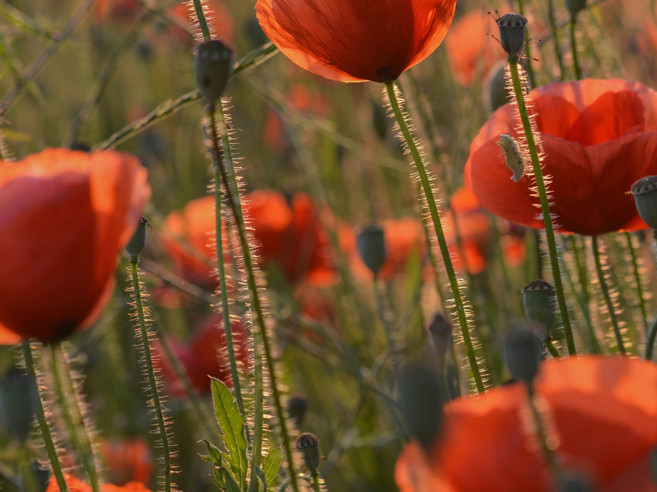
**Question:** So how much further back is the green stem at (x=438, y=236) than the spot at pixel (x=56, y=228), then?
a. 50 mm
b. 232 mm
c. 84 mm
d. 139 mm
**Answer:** c.

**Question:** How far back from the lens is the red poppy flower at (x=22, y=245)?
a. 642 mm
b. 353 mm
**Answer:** b.

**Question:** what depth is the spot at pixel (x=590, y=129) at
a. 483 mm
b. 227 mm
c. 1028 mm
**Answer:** a.

